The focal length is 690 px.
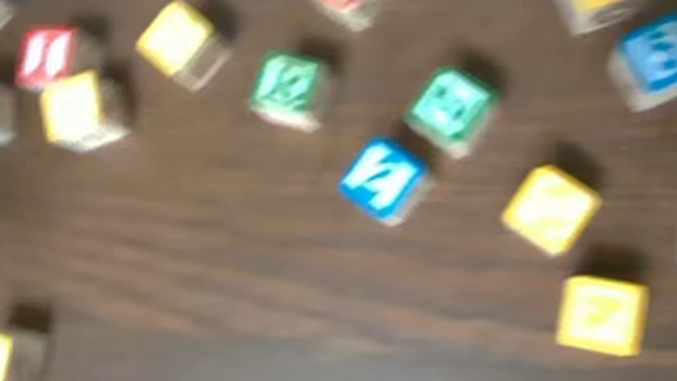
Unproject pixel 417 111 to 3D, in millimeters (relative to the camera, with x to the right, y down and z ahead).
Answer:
(39, -38, 329)

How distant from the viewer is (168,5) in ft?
1.34

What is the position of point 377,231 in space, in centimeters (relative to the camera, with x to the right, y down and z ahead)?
(2.1, 2.1, 35.4)

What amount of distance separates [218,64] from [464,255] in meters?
0.17

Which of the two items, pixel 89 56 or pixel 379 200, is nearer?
pixel 379 200

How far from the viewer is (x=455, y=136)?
321 millimetres

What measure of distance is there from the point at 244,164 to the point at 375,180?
0.09 metres

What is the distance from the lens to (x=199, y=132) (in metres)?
0.39

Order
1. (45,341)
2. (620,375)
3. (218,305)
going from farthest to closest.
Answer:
(45,341)
(218,305)
(620,375)

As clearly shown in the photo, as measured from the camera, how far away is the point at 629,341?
28.6 cm

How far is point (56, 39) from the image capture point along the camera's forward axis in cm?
39.0

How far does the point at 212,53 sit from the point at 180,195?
80 mm

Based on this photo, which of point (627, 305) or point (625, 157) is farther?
point (625, 157)

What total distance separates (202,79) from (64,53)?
76 mm

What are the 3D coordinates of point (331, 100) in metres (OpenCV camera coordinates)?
(-0.003, -0.048, 0.372)

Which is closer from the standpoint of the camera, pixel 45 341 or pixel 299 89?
pixel 299 89

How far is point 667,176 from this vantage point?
1.051 ft

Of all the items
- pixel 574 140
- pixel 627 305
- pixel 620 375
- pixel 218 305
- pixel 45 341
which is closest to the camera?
pixel 627 305

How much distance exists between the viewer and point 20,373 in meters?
0.38

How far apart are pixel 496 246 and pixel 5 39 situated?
0.33 m

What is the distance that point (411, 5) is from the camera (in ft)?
1.21

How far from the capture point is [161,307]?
380 mm

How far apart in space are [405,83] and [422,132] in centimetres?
2.8
